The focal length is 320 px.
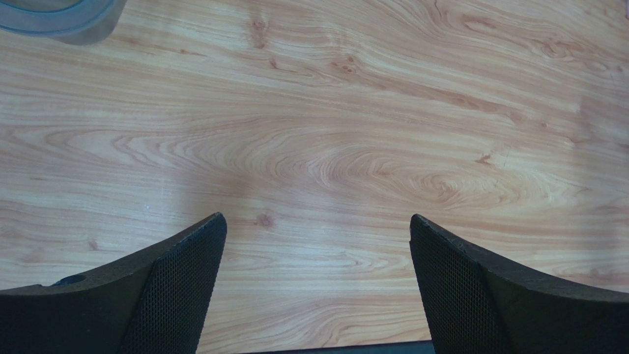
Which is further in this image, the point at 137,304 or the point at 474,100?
the point at 474,100

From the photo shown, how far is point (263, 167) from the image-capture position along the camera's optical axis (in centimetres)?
28.5

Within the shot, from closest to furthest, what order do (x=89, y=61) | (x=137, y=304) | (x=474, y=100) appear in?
(x=137, y=304), (x=89, y=61), (x=474, y=100)

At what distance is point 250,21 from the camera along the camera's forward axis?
0.929 feet

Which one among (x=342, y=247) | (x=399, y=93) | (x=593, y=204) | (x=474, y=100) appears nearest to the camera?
(x=342, y=247)

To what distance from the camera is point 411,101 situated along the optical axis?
0.34 m

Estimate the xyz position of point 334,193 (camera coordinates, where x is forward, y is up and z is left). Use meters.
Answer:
(0.307, -0.013, -0.015)

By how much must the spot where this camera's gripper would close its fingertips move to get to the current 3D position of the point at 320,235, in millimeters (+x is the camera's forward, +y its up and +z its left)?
(153, -34, -2)

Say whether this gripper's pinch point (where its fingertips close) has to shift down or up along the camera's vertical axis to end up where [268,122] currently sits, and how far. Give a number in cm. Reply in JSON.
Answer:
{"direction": "up", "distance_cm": 7.1}

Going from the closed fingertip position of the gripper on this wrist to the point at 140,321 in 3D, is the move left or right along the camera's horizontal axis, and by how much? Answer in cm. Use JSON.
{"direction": "left", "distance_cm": 4.3}

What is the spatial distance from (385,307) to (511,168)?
0.748 feet

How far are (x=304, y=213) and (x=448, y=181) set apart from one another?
0.553ft

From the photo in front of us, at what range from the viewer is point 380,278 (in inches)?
12.68

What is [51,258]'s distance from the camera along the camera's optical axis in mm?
232

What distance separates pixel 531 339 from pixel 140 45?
0.987 feet

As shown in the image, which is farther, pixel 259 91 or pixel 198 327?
pixel 259 91

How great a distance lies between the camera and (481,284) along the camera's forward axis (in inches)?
3.26

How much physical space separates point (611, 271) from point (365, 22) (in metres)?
0.48

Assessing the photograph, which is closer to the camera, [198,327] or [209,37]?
[198,327]

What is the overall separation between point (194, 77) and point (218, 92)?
0.90 inches

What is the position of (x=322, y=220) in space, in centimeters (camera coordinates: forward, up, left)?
(30.3, -3.8, -0.3)

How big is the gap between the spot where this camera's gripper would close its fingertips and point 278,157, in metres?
0.15

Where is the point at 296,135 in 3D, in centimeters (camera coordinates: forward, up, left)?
(29.6, 4.1, 2.1)

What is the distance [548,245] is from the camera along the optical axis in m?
0.40

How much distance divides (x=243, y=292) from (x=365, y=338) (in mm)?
131

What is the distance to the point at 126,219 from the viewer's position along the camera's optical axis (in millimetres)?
249

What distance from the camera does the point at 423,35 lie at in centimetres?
34.5
